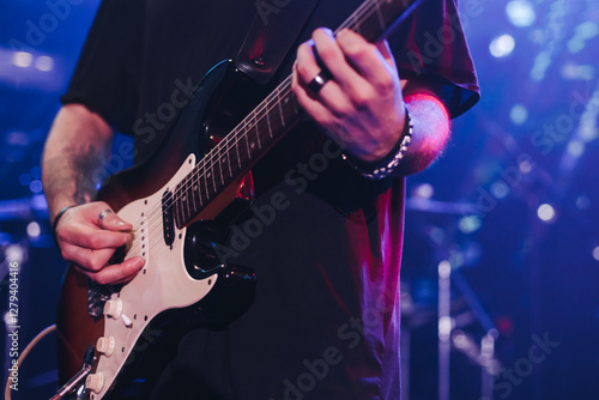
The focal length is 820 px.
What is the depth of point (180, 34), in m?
1.20
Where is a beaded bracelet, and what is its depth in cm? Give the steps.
Location: (388, 159)
Edges: (362, 175), (412, 132)
Span in pixels = √((412 − 362)² + (175 − 132)²) = 66 px
Physical span ≈ 7.2 cm
Distance from the camera = focal length × physical span / span in pixels = 820 × 7.2 / 66 = 89.5 cm
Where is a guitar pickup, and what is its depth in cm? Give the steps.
Location: (168, 218)
Edges: (167, 191), (169, 244)
Span in pixels = √((169 − 167)² + (244 − 191)²) = 53 px
Physical span ≈ 7.2 cm
Distance from the camera = focal length × physical span / span in pixels = 820 × 7.2 / 53 = 111.4 cm
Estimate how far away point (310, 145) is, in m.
1.00
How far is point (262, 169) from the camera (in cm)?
102.6
